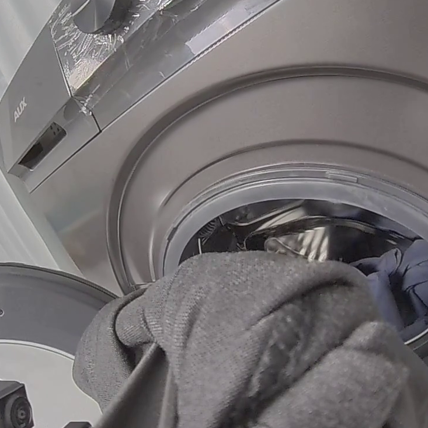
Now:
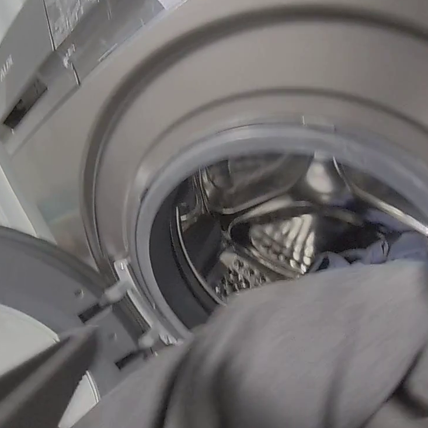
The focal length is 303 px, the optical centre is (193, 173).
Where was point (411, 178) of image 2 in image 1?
[426, 220]
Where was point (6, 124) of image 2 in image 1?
[23, 163]
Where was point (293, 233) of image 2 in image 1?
[309, 243]
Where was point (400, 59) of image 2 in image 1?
[417, 112]
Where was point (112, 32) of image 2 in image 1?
[131, 84]
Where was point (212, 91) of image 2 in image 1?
[235, 140]
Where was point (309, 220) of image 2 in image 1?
[323, 230]
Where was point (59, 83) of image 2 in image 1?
[79, 128]
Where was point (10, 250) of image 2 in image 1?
[41, 290]
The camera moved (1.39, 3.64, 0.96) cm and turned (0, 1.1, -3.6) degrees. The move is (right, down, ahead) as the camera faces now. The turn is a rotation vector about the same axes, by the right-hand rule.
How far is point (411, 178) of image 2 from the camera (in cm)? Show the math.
Match in image 1: (426, 220)
Lens distortion: too large to triangulate
Depth ≈ 15.8 cm
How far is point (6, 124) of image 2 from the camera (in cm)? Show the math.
Match in image 1: (23, 163)
Lens distortion: too large to triangulate
Depth ≈ 34.1 cm
